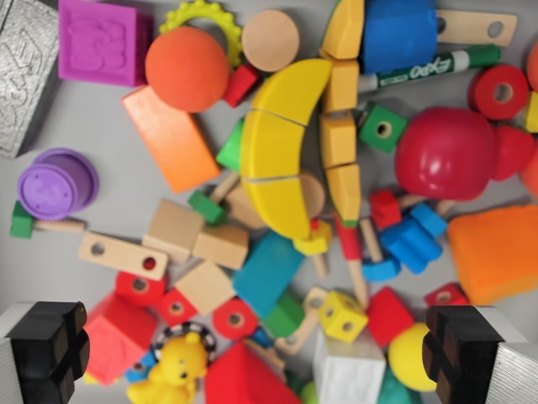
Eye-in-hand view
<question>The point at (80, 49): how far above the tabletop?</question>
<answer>2 inches</answer>
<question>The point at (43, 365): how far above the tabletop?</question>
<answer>12 inches</answer>
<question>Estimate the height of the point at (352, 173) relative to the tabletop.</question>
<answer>2 inches</answer>
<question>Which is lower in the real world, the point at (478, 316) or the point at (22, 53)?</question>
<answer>the point at (22, 53)</answer>
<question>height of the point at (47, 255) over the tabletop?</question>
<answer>0 inches</answer>
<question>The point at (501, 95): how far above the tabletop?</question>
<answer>0 inches</answer>
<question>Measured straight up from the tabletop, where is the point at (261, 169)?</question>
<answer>3 inches</answer>
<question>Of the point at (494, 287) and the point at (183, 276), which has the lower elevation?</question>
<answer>the point at (183, 276)</answer>
